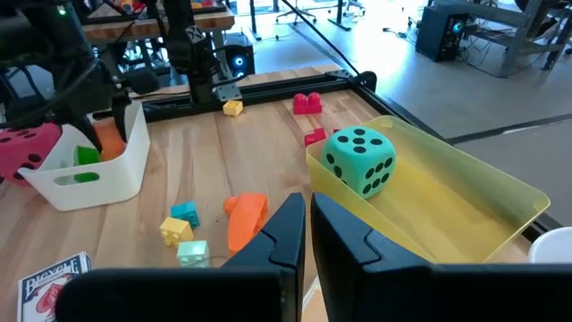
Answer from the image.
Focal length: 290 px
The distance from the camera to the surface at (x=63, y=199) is 41 cm.
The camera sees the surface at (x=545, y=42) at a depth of 288 cm.
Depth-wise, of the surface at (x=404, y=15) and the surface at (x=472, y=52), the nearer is the surface at (x=472, y=52).
